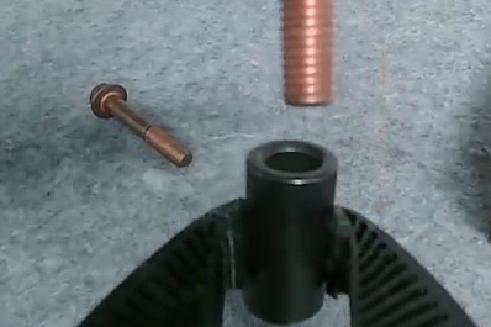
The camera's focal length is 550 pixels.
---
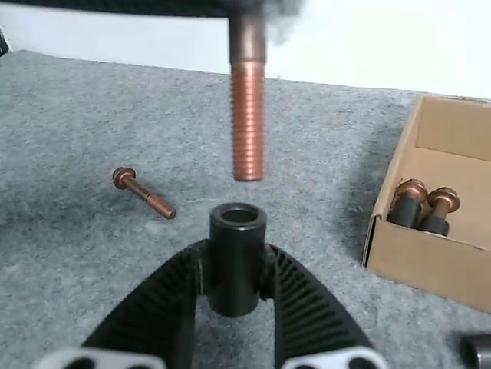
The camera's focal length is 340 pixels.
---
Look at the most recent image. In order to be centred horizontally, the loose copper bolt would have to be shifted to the right.
